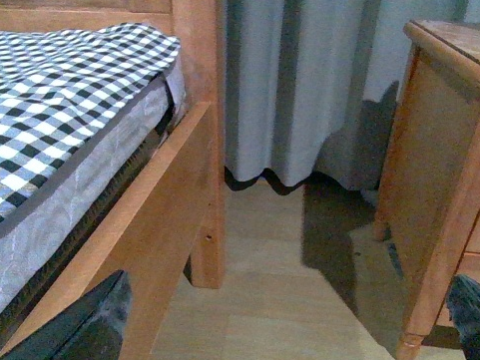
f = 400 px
Query: The checked mattress @ x=22, y=110 on the left side of the tool? Return a boolean.
Result: True
Query: Range to the checked mattress @ x=22, y=110?
Result: 0.28m.
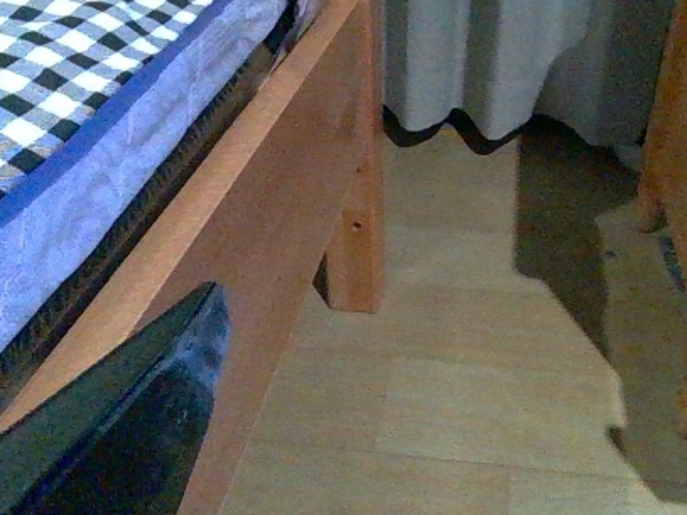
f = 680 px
Query: The checked mattress @ x=44, y=27 on the left side of the tool? Return a boolean.
Result: True
Query: Range to the checked mattress @ x=44, y=27?
Result: 0.26m.
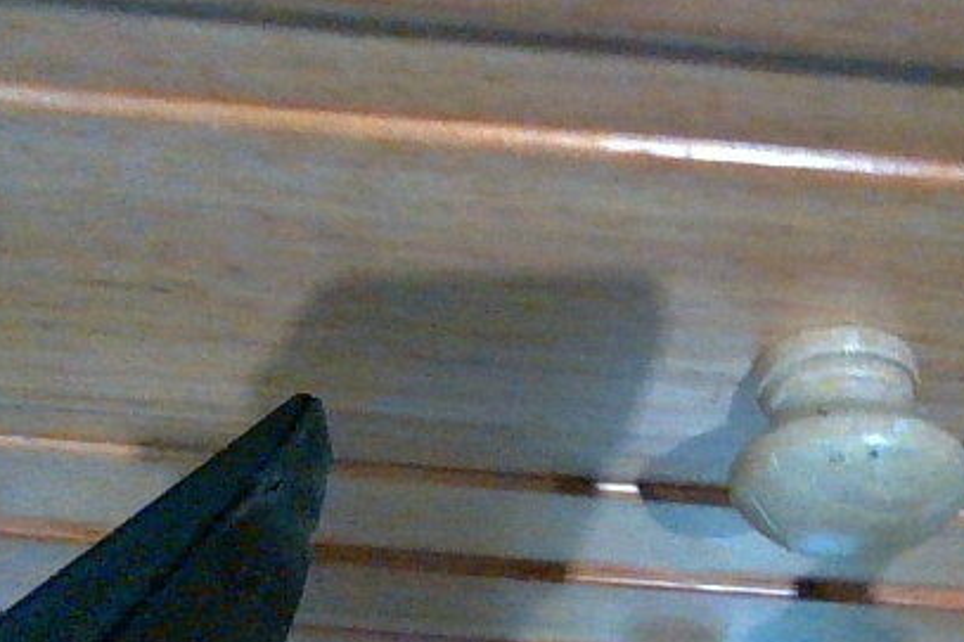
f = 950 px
Query: The round knob @ x=849, y=448 on the left side of the tool? Return a boolean.
Result: False
Query: Range to the round knob @ x=849, y=448?
Result: 0.09m.
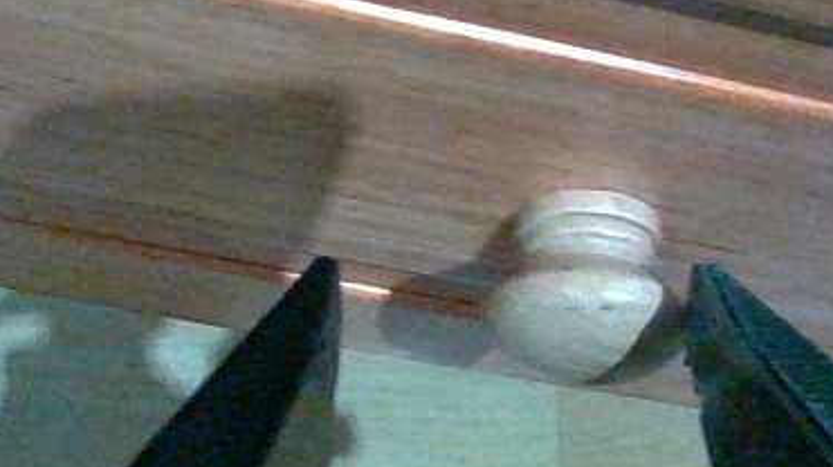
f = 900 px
Query: Range to the round wooden knob @ x=584, y=292?
Result: 0.09m.
